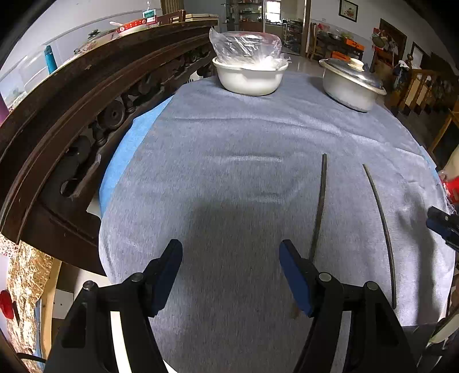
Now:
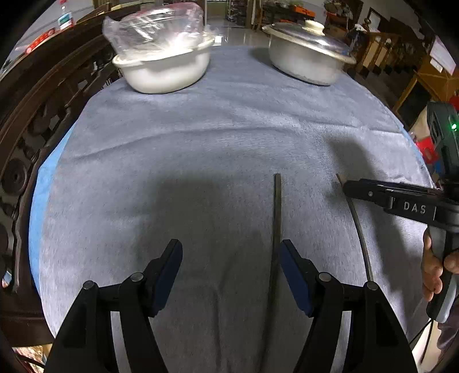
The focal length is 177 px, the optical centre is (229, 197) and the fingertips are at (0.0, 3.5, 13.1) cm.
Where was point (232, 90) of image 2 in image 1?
[296, 103]
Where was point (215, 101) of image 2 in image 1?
[286, 108]
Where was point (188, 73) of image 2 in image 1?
[268, 85]
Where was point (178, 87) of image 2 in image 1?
[259, 93]
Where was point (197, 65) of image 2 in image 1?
[275, 81]
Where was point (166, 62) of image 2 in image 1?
[256, 73]
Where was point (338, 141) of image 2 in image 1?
[366, 147]
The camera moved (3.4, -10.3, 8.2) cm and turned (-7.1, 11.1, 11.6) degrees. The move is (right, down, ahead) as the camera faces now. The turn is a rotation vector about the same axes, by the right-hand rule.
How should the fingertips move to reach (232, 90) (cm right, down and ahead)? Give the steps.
Same point in image 1: (296, 103)
Lens distortion: too large to triangulate
Depth ≈ 25.0 cm
Right of the camera ≈ 0.6 cm
Down from the camera ≈ -17.3 cm
Offset = (right, down, depth) − fingertips = (0.6, -17.3, 25.0) − (0.0, 3.5, 13.1) = (0.6, -20.8, 11.9) cm
Between the fingers? no
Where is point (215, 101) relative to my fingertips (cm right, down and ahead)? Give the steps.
Same point in image 1: (286, 108)
Lens distortion: too large to triangulate
Depth ≈ 23.4 cm
Right of the camera ≈ -2.0 cm
Down from the camera ≈ -14.1 cm
Offset = (right, down, depth) − fingertips = (-2.0, -14.1, 23.4) − (0.0, 3.5, 13.1) = (-2.0, -17.6, 10.3) cm
Between the fingers? no
